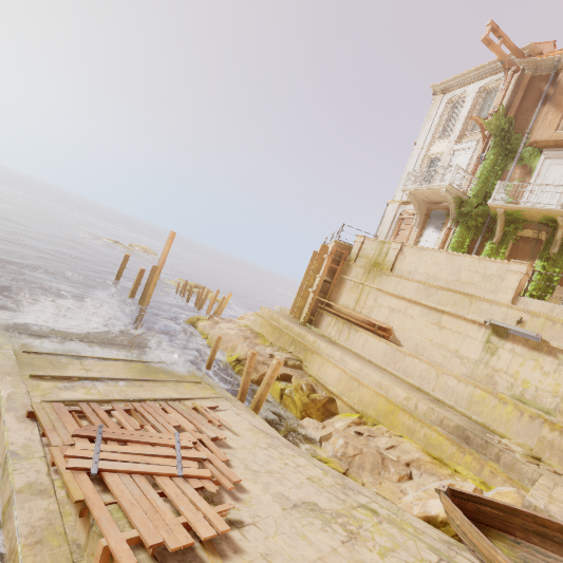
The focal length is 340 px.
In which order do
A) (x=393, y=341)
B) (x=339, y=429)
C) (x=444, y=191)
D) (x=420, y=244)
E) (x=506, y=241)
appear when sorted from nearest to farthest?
(x=339, y=429), (x=393, y=341), (x=506, y=241), (x=444, y=191), (x=420, y=244)

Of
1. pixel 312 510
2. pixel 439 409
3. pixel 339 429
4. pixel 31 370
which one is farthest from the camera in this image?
pixel 339 429

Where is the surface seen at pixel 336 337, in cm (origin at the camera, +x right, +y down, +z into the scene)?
(276, 290, 1735)

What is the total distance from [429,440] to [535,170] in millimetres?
14929

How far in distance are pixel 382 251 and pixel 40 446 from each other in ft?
50.2

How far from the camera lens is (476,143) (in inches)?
792

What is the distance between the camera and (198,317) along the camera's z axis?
21.2 m

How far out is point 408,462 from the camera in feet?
32.4

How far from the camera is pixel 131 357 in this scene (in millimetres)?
12831

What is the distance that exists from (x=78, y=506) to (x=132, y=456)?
1.23m

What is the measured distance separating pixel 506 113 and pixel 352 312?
1414 centimetres

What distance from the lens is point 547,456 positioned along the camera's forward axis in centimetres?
960

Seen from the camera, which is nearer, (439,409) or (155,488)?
(155,488)

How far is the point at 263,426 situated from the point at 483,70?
939 inches

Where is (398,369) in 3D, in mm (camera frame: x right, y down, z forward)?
(4856, 3700, 14300)

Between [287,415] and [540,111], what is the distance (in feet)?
65.2

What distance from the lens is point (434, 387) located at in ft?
42.7

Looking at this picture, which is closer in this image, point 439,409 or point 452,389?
point 439,409

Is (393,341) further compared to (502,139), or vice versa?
(502,139)

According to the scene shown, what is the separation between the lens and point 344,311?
17.6 meters

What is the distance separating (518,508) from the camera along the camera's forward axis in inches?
251

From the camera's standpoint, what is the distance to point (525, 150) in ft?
60.1

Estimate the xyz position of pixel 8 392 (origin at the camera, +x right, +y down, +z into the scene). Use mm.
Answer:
(-6603, 2701, 7768)
